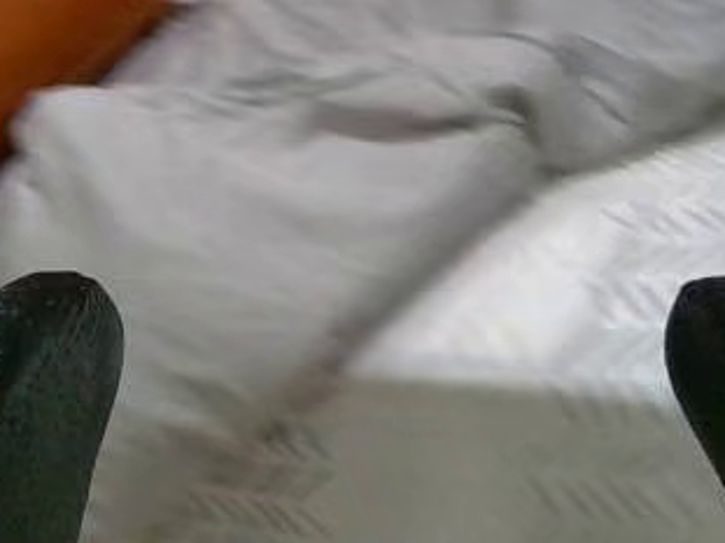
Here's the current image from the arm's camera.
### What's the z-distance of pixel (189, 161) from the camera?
59.5 cm

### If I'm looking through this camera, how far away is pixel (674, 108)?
62.1 cm

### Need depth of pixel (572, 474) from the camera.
50.7 cm

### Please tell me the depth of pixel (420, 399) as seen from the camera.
52.1 cm

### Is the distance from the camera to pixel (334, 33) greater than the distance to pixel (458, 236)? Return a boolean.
true

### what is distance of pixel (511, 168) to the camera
57.7 cm

